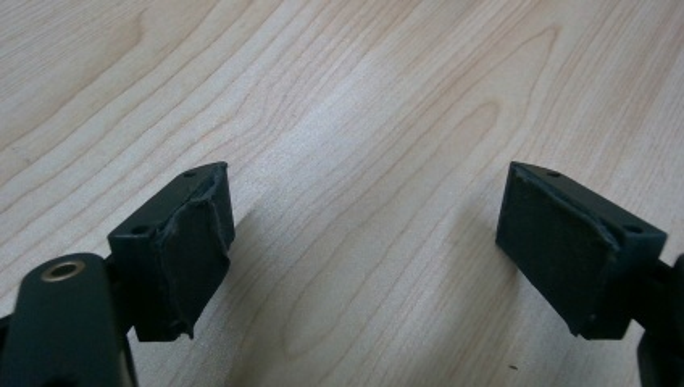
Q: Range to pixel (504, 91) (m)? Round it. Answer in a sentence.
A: The distance between the lens and pixel (504, 91) is 0.12m.
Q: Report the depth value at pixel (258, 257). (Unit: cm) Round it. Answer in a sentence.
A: The camera is separated from pixel (258, 257) by 10cm.
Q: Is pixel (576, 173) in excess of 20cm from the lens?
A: no
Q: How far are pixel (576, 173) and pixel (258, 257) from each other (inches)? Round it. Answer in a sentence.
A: Going straight from pixel (576, 173) to pixel (258, 257) covers 4in.
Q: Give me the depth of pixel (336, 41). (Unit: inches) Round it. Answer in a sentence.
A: From where the picture was taken, pixel (336, 41) is about 5in away.
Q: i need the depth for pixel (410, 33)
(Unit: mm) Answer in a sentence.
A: From where the picture was taken, pixel (410, 33) is about 135mm away.
